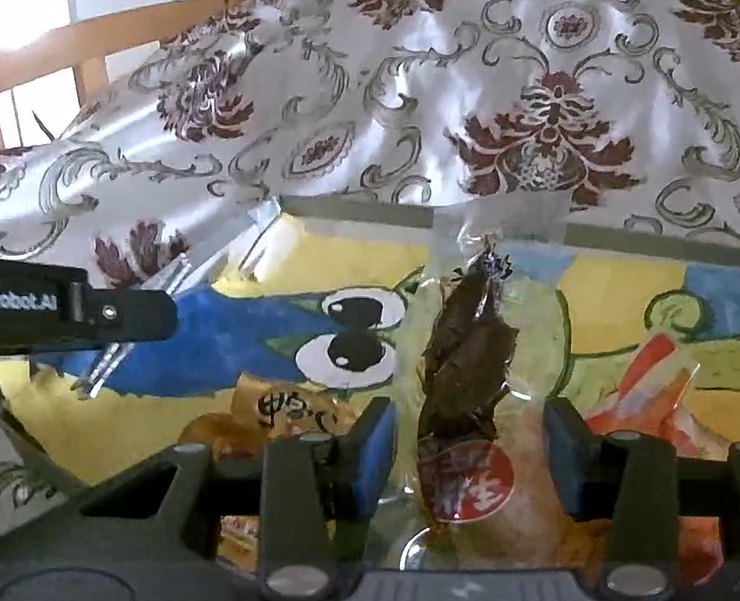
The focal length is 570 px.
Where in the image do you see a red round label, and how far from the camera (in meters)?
[467,485], 0.141 meters

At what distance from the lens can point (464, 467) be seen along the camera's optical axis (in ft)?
0.468

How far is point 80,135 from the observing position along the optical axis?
16.29 inches

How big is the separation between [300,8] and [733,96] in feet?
2.273

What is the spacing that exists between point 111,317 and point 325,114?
0.415 m

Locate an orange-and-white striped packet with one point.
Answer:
(649, 380)

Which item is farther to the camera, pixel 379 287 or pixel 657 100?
pixel 657 100

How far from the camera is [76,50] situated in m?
0.621

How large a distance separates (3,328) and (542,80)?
0.514m

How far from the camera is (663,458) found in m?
0.080

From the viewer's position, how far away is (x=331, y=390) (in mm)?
277

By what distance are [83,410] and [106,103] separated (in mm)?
471

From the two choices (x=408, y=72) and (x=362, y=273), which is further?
(x=408, y=72)

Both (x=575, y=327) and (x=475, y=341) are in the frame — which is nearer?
(x=475, y=341)

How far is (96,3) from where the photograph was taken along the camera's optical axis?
4.107ft

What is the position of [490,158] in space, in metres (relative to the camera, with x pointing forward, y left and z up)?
(0.476, -0.101, 0.121)

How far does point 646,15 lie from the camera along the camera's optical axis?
52.1 cm

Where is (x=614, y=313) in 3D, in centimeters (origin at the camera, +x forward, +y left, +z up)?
(29.7, -13.3, -0.8)

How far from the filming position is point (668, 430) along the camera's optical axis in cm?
16.7
